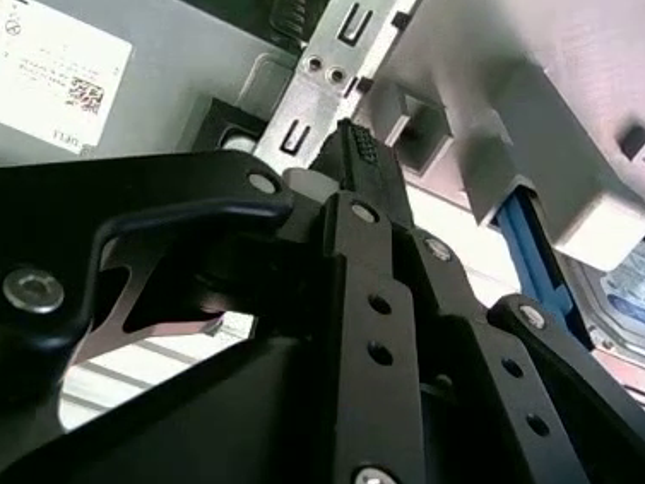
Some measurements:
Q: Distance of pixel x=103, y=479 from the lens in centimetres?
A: about 6.4 cm
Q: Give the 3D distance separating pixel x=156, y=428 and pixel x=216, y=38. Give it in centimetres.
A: about 14.5 cm
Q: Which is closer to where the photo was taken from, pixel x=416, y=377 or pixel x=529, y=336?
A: pixel x=416, y=377
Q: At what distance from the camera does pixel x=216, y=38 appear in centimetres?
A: about 19.3 cm
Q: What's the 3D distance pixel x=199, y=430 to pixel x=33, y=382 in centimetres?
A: about 2.0 cm
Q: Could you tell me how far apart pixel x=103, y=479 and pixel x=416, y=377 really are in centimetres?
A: about 4.0 cm
